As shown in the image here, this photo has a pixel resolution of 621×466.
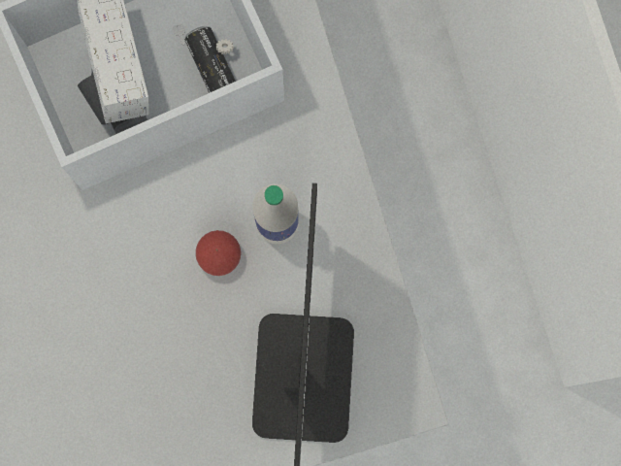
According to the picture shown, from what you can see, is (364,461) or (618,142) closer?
(618,142)

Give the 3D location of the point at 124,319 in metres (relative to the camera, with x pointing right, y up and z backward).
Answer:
(-0.331, -0.155, -2.476)

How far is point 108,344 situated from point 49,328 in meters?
0.108

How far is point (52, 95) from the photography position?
253.2cm

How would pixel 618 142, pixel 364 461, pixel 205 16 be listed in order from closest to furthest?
pixel 618 142 < pixel 205 16 < pixel 364 461

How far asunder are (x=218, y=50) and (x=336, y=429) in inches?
27.73

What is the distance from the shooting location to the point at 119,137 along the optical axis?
2300mm

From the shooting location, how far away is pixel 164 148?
247.7cm

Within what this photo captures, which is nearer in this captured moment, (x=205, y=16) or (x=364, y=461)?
(x=205, y=16)

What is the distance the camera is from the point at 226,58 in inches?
100.12

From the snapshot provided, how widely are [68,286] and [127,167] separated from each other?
238 mm

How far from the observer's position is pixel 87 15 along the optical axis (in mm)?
2356

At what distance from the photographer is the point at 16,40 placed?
2368 mm

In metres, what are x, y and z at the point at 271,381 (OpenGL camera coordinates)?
(-0.069, -0.261, -2.452)

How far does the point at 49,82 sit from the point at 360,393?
79.7 centimetres

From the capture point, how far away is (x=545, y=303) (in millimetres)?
3061

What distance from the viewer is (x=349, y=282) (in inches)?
97.95
